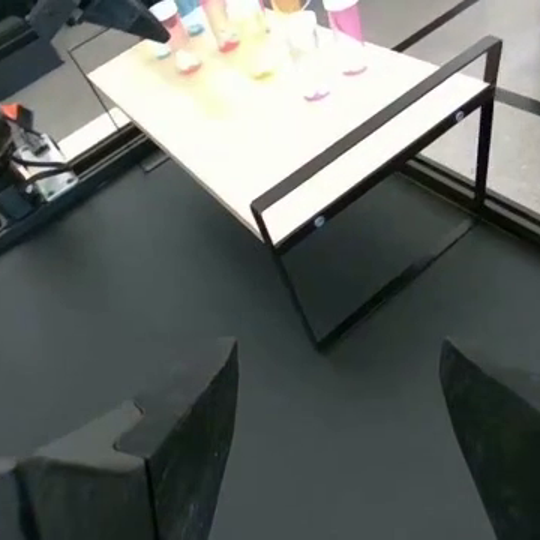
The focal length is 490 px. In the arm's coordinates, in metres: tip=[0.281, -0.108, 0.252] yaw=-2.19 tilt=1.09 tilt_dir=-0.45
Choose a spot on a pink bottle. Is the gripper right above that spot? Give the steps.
Pink bottle: at (351, 44)
Where the gripper would land: below the picture
Offset right in the picture ~ 0.011 m
Offset up in the picture ~ 0.328 m
Picture right, in the arm's axes = (cos(yaw), sin(yaw)) = (cos(-2.19), sin(-2.19)) = (-0.580, -0.814)
Picture up, in the arm's axes = (-sin(yaw), cos(yaw)) = (0.814, -0.580)
Move = offset right * picture right + offset up * picture up = 0.011 * (-0.580, -0.814) + 0.328 * (0.814, -0.580) = (0.261, -0.199) m
Goal = tip + move = (0.281, -0.108) + (0.261, -0.199) = (0.542, -0.307) m
Distance to move = sqrt(0.261**2 + (-0.199)**2) = 0.328 m
Lined up (within 0.02 m)? 0.328 >= 0.02, so no
